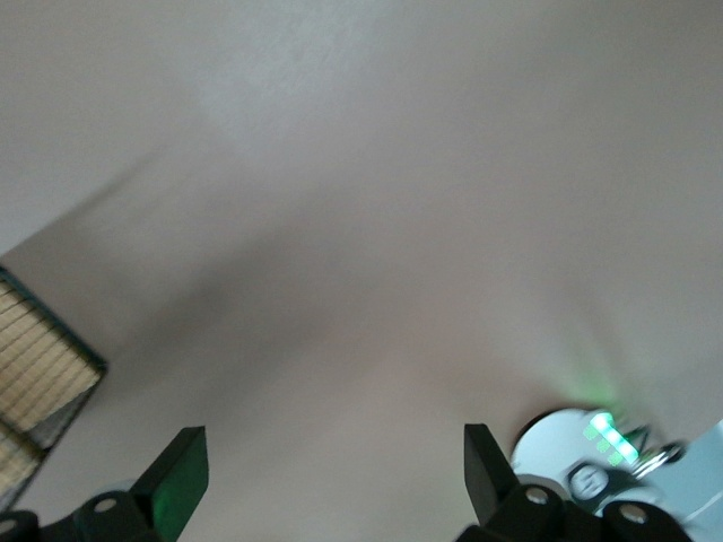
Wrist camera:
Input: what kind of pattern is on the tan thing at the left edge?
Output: thin dark lines across it
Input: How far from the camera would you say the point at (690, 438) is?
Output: In camera coordinates, the point at (690, 438) has a depth of 73.0 centimeters.
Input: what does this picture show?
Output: a mostly bare, pale grey surface with two black gripper fingers at the bottom, a dark-framed tan object at the left and a round white thing with a green glow at the lower right.
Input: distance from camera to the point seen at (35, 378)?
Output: The point seen at (35, 378) sits 42.4 centimeters from the camera.
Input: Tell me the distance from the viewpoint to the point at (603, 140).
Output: From where the picture was taken, the point at (603, 140) is about 53.4 centimeters away.
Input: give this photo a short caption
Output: gripper view of a plain pale surface
